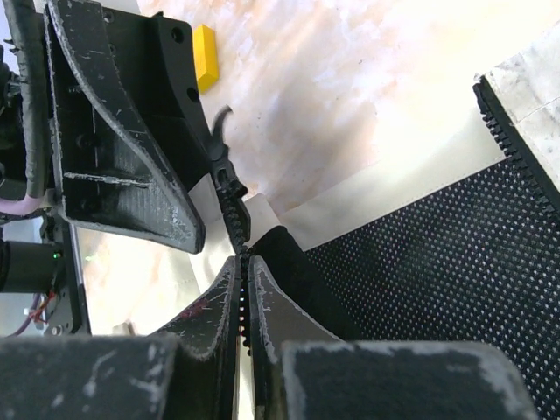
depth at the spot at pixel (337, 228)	202 millimetres
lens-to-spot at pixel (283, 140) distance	242 millimetres
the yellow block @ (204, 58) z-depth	298 millimetres
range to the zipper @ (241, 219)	163 millimetres
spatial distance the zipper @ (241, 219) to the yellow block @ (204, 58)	189 millimetres
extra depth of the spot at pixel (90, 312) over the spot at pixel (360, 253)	213 millimetres
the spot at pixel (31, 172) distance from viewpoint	169 millimetres
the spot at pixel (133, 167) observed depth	158 millimetres
